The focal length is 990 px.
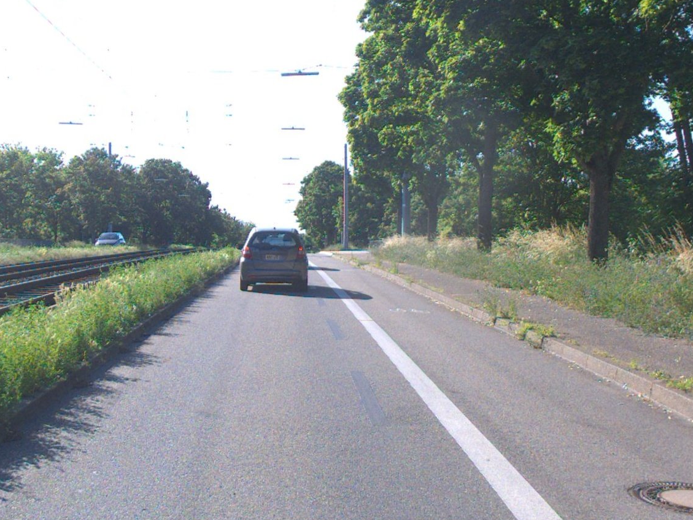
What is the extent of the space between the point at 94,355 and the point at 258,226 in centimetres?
1326

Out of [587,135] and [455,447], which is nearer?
[455,447]

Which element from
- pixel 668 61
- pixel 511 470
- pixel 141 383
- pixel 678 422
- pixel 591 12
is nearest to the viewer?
pixel 511 470

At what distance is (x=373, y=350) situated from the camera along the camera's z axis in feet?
40.1

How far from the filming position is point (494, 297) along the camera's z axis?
65.0 ft

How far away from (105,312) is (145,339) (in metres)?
1.60

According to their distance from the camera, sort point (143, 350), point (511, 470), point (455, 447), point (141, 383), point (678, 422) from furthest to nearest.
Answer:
point (143, 350) → point (141, 383) → point (678, 422) → point (455, 447) → point (511, 470)

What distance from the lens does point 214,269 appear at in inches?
1178

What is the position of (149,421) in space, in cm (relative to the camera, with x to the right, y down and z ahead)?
(-153, 120, 771)

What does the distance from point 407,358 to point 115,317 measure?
3.56m

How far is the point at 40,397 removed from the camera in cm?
793

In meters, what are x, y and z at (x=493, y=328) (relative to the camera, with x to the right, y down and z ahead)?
(2.29, 1.02, 15.64)

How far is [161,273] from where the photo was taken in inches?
778

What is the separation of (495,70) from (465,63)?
707mm

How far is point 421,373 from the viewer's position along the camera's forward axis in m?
10.4

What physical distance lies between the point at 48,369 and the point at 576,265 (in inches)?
587

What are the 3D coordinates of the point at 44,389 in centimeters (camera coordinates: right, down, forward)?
(-257, 105, 837)

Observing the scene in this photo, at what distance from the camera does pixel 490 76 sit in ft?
68.4

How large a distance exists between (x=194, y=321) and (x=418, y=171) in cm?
2984

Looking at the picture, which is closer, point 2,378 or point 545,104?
point 2,378

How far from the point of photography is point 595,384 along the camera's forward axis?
10.2 meters

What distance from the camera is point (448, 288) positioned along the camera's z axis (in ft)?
76.4

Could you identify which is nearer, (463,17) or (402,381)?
(402,381)
